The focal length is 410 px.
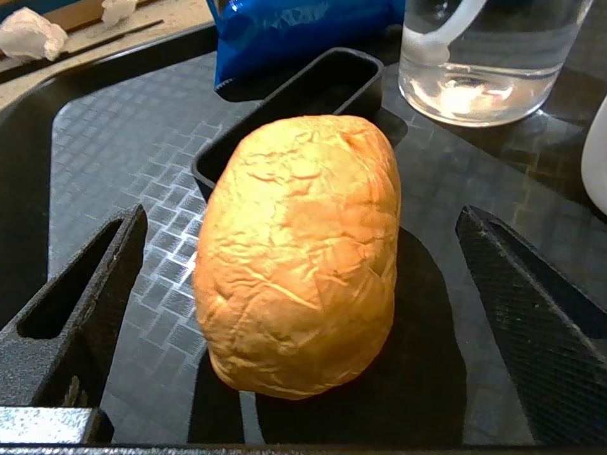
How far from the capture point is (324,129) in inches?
4.78

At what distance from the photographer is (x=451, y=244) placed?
0.16 meters

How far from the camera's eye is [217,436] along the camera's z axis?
0.13 meters

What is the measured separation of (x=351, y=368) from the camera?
10.9 cm

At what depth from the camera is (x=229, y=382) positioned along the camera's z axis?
0.360 feet

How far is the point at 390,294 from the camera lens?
0.11 m

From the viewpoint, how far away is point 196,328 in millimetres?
150

